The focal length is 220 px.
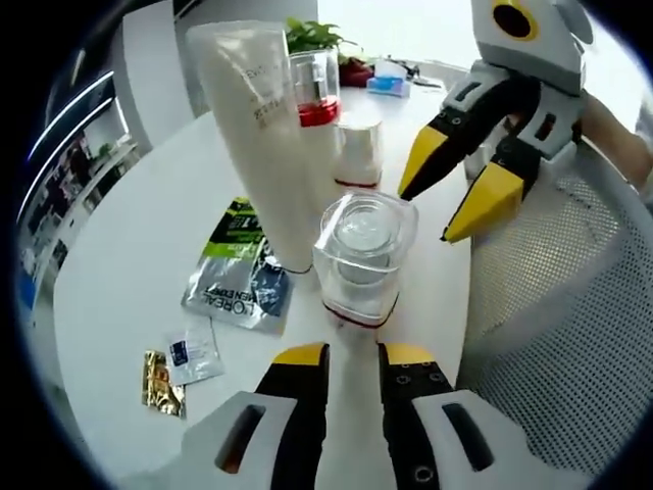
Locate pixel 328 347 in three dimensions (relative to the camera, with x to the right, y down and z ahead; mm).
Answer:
(-10, 52, 109)

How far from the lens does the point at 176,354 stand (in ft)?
0.448

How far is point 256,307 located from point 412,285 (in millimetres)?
134

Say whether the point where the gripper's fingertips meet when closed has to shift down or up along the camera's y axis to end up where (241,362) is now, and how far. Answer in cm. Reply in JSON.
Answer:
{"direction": "down", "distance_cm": 3.8}

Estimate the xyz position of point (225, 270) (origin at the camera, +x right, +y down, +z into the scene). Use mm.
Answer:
(-120, 18, 191)

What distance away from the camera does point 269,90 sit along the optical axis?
0.219 feet

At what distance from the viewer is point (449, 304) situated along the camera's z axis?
16.6 centimetres

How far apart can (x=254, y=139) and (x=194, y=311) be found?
0.177 meters

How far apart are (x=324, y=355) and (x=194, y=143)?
26.65 inches

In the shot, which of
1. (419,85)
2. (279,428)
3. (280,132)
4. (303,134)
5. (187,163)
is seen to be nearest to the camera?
(279,428)

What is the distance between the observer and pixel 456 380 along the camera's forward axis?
0.138 m

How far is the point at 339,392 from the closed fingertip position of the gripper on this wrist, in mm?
49

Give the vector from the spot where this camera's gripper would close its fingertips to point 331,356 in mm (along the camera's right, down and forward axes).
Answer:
(-9, 27, 22)

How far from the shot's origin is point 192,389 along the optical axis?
12.1 centimetres

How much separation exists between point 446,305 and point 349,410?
11.4cm

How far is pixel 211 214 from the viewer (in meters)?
0.246

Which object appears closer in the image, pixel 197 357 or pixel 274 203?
pixel 274 203

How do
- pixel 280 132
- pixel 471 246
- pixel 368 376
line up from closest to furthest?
pixel 280 132 → pixel 368 376 → pixel 471 246

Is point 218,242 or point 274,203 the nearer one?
point 274,203

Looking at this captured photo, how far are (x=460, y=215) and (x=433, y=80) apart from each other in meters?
1.526

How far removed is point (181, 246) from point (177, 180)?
0.232 metres

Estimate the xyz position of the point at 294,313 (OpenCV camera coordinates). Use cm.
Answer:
(-4.3, 5.0, 16.7)

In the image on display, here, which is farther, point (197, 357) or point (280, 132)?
point (197, 357)

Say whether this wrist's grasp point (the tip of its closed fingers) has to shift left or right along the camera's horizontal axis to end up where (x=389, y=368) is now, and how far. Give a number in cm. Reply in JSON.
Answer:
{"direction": "right", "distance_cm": 2.0}

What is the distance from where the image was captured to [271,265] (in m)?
0.190

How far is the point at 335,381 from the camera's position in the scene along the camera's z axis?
0.135 metres

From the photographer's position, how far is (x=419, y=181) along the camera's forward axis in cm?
11.4
